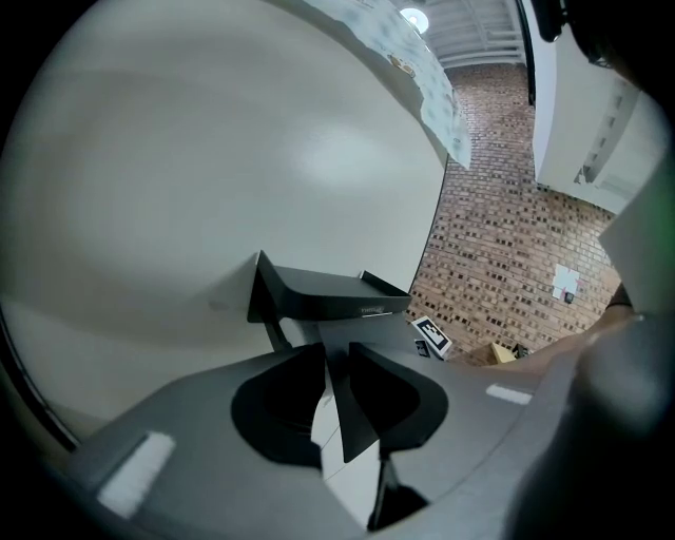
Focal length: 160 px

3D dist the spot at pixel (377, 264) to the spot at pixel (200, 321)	30.3 cm
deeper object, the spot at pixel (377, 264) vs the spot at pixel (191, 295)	the spot at pixel (377, 264)
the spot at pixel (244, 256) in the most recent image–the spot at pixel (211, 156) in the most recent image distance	11.3 cm
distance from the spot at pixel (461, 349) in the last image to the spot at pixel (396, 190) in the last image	207.1 cm
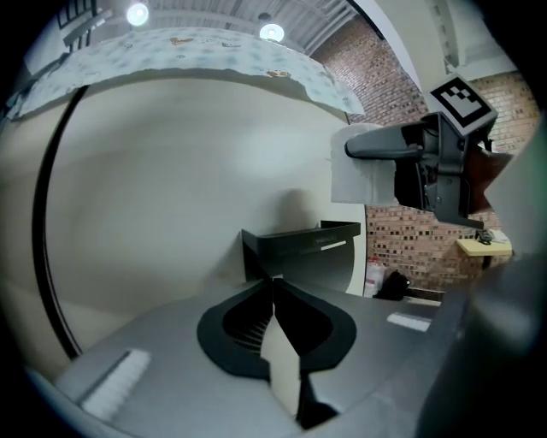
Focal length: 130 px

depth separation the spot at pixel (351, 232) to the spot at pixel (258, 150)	6.3 cm
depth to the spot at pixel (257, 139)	23.8 cm
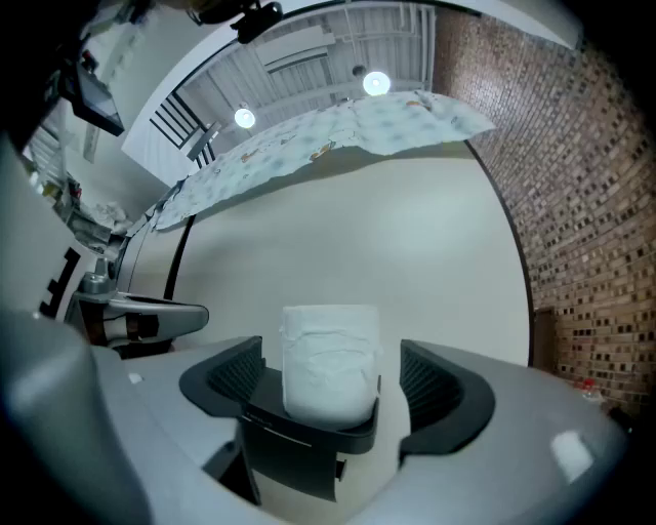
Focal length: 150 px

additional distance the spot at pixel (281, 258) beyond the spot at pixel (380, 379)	10.9 cm
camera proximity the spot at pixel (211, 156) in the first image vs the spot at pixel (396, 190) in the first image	the spot at pixel (211, 156) in the first image
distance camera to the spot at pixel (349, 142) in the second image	12.7 cm
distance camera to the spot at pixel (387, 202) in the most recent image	23.7 cm
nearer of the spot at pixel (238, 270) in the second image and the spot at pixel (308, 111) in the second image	the spot at pixel (238, 270) in the second image
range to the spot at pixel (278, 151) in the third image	39.4 cm
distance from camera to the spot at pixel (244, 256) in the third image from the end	16.7 cm
